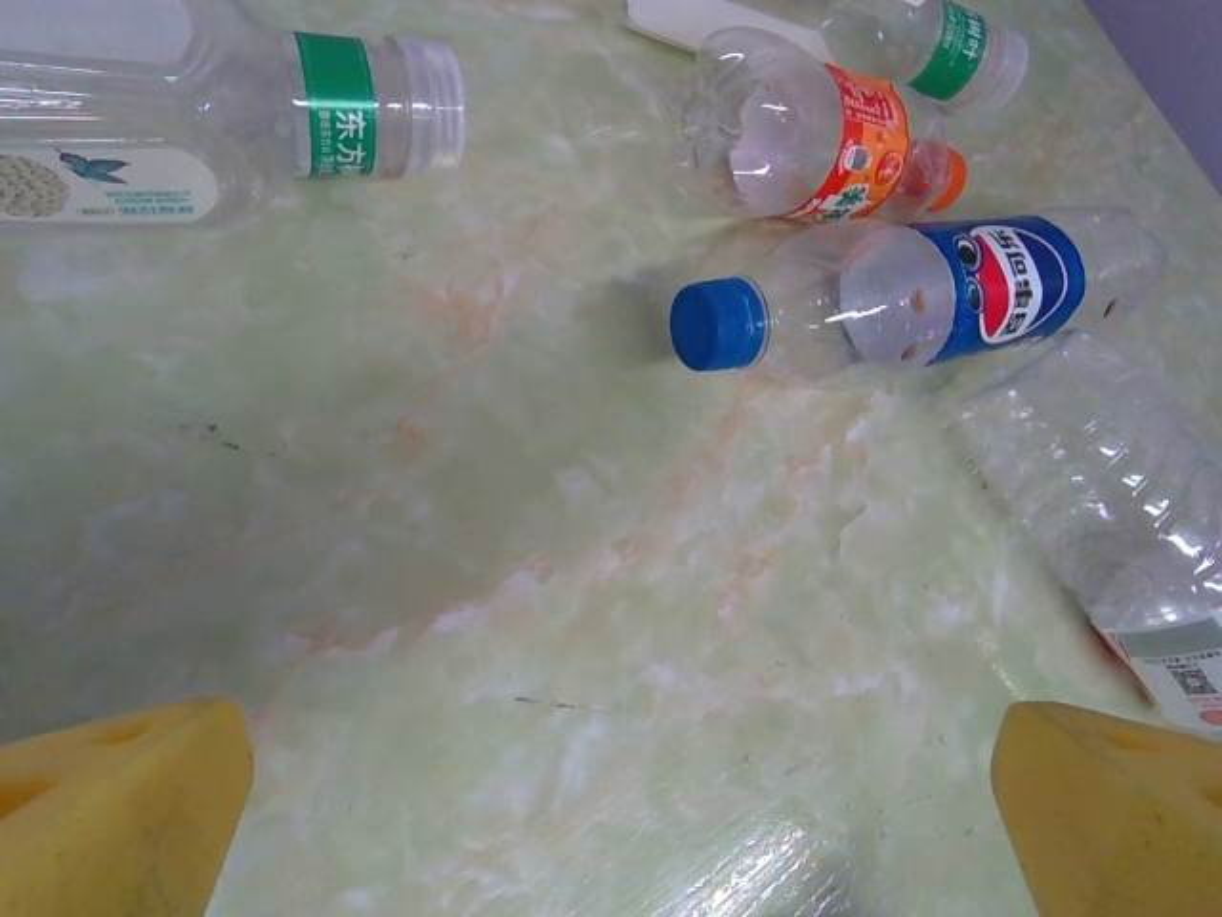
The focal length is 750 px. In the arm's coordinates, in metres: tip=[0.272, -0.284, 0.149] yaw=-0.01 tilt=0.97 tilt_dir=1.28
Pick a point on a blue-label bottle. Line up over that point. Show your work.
Blue-label bottle: at (955, 287)
Where the gripper would land: (442, 734)
Gap right in the image ≈ 0.155 m
Gap up in the image ≈ 0.154 m
Image right, in the arm's axes = (cos(yaw), sin(yaw)) = (cos(-0.01), sin(-0.01)) = (1.000, -0.010)
Image up, in the arm's axes = (-sin(yaw), cos(yaw)) = (0.010, 1.000)
Move = gap right × image right + gap up × image up = 0.155 × (1.000, -0.010) + 0.154 × (0.010, 1.000) = (0.157, 0.152) m
Goal = tip + move = (0.272, -0.284) + (0.157, 0.152) = (0.429, -0.132) m
Distance to move = √(0.157² + 0.152²) = 0.219 m
Lined up to begin with (within 0.02 m)? 0.219 ≥ 0.02, so no
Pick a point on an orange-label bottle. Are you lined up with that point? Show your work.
Orange-label bottle: at (821, 144)
Where the gripper would land: (442, 734)
Gap right in the image ≈ 0.102 m
Gap up in the image ≈ 0.199 m
Image right, in the arm's axes = (cos(yaw), sin(yaw)) = (cos(-0.01), sin(-0.01)) = (1.000, -0.010)
Image up, in the arm's axes = (-sin(yaw), cos(yaw)) = (0.010, 1.000)
Move = gap right × image right + gap up × image up = 0.102 × (1.000, -0.010) + 0.199 × (0.010, 1.000) = (0.104, 0.198) m
Goal = tip + move = (0.272, -0.284) + (0.104, 0.198) = (0.376, -0.086) m
Distance to move = √(0.104² + 0.198²) = 0.224 m
Lined up (within 0.02 m)? 0.224 ≥ 0.02, so no
